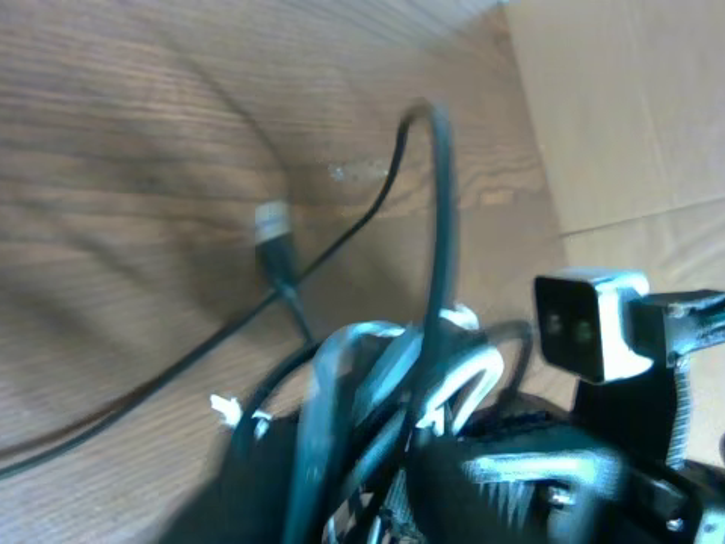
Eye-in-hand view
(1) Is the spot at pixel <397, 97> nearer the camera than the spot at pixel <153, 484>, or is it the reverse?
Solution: spot at pixel <153, 484>
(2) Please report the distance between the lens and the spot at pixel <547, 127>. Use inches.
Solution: 32.4
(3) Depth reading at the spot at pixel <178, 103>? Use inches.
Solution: 12.3
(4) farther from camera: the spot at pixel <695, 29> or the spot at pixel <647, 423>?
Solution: spot at pixel <695, 29>
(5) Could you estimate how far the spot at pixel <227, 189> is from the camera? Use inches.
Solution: 13.0
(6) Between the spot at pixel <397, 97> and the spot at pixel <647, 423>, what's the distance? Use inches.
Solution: 16.5
